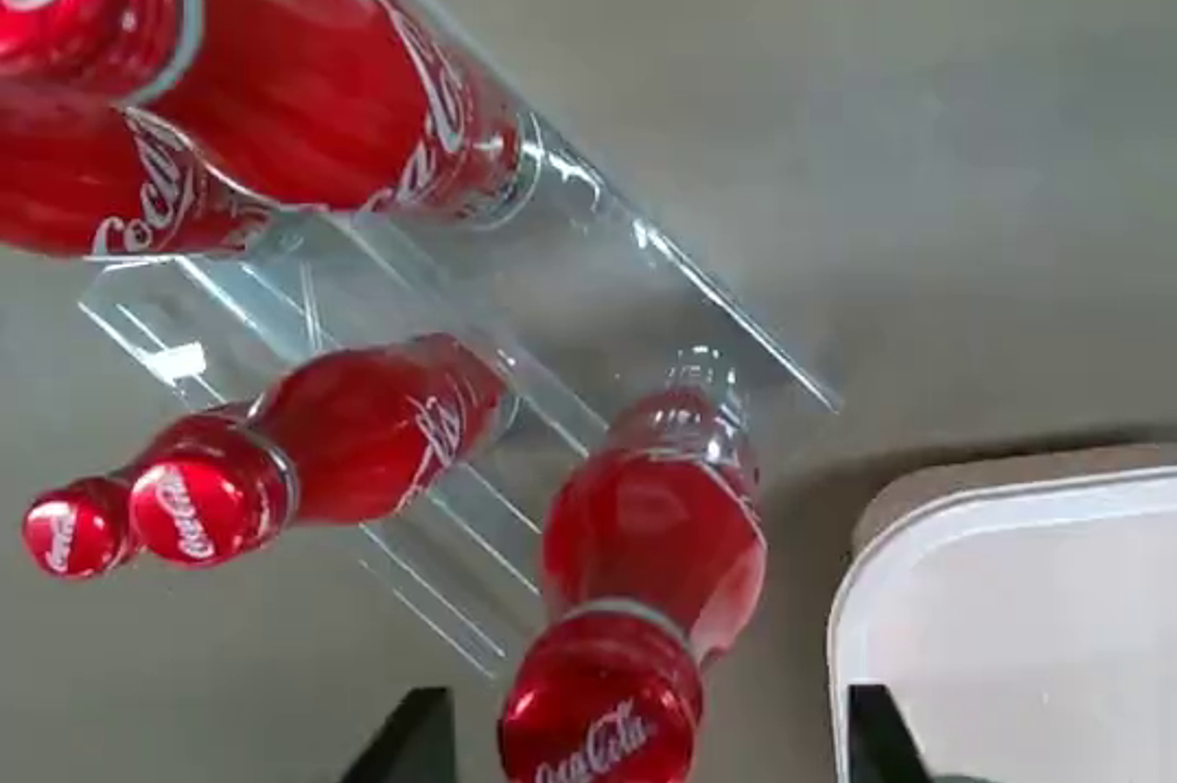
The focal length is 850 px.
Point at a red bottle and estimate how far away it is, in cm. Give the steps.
Pixel: (357, 431)
Opposite edges: (278, 382), (356, 522)
Span in the image = √((356 − 278)² + (522 − 382)²) = 160 px
Physical span ≈ 4.4 cm
Depth = focal length × physical span ÷ span in the image = 850 × 4.4 ÷ 160 = 23.4 cm
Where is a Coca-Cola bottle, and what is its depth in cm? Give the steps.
Pixel: (653, 536)
Opposite edges: (545, 583), (741, 629)
Span in the image = √((741 − 545)² + (629 − 583)²) = 201 px
Physical span ≈ 3.9 cm
Depth = focal length × physical span ÷ span in the image = 850 × 3.9 ÷ 201 = 16.5 cm
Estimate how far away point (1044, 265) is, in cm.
41.8
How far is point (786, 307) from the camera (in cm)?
43.0
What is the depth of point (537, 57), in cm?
41.4
